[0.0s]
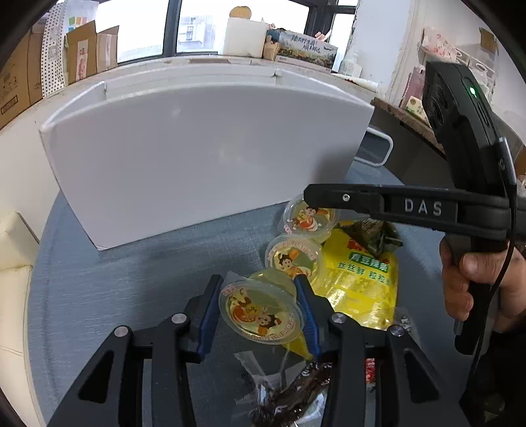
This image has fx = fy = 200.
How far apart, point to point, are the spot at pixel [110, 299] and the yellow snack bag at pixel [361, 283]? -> about 0.194m
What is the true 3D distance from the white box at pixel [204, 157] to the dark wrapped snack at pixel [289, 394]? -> about 0.159m
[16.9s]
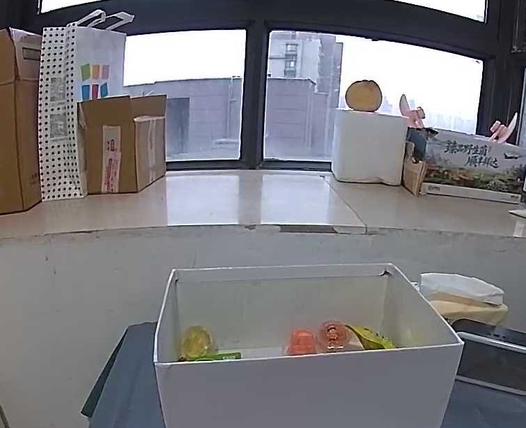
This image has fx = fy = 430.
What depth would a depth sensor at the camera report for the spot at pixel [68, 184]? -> about 0.897m
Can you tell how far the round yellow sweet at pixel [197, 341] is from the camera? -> about 0.525m
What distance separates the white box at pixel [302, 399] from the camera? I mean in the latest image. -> about 0.348m
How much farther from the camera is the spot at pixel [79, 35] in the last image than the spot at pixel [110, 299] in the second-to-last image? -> 0.710m
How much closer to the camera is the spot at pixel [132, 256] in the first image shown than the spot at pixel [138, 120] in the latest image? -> 0.746m
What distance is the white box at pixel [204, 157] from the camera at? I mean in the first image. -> about 0.128m
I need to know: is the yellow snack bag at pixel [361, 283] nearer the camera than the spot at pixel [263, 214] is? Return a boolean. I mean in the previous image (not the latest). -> true
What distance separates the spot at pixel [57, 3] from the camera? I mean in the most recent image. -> about 1.072m
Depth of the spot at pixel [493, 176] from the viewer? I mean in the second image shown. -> about 0.968m
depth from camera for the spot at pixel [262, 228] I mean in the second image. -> about 0.672m
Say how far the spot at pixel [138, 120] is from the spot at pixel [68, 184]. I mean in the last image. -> about 0.208m
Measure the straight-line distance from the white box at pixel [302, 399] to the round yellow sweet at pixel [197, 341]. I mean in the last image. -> about 0.212m
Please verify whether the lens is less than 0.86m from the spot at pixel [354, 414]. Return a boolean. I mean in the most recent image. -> true
